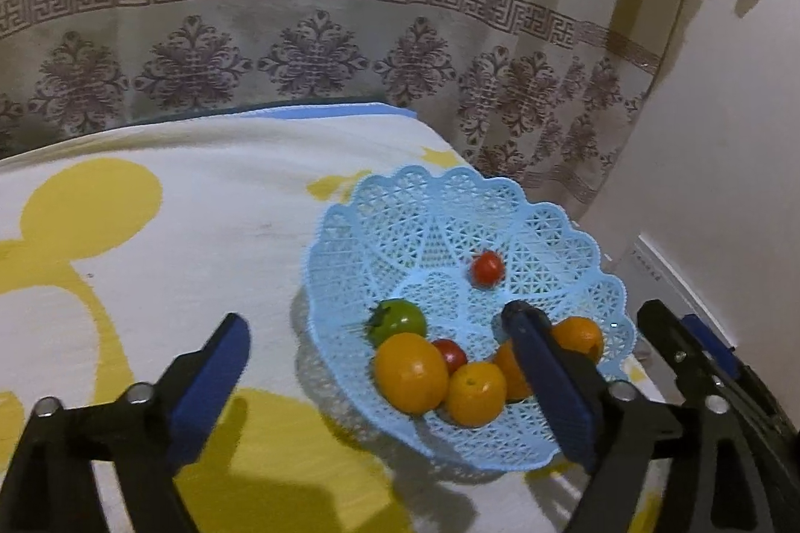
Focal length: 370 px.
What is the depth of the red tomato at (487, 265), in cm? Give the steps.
True span ≈ 2.8 cm
Endpoints: (487, 251), (487, 288)
Apparent span = 288 - 251 = 37 px
Distance = focal length · true span / apparent span = 370 · 2.8 / 37 = 28.0 cm
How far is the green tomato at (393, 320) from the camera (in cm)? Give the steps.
True span ≈ 3.5 cm
Endpoints: (365, 327), (423, 314)
Apparent span = √((423 - 365)² + (327 - 314)²) = 59 px
Distance = focal length · true span / apparent span = 370 · 3.5 / 59 = 21.9 cm
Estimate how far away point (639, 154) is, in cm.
76.0
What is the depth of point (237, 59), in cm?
40.3
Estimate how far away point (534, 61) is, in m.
0.50
